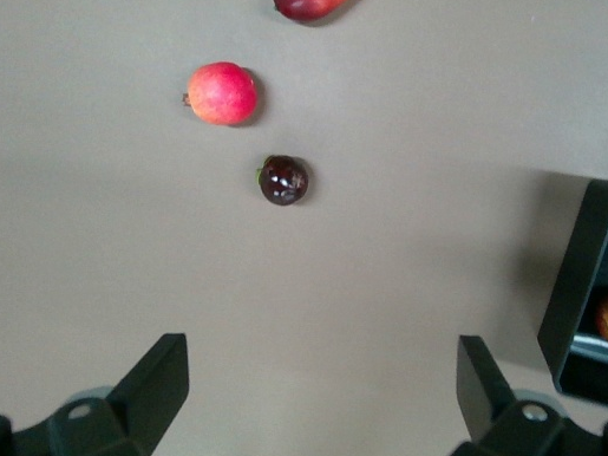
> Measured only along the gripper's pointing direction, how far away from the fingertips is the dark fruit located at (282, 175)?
37.7 cm
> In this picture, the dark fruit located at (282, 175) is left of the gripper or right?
left
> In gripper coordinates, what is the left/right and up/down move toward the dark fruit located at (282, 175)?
left: 7.0 cm, up: 4.1 cm
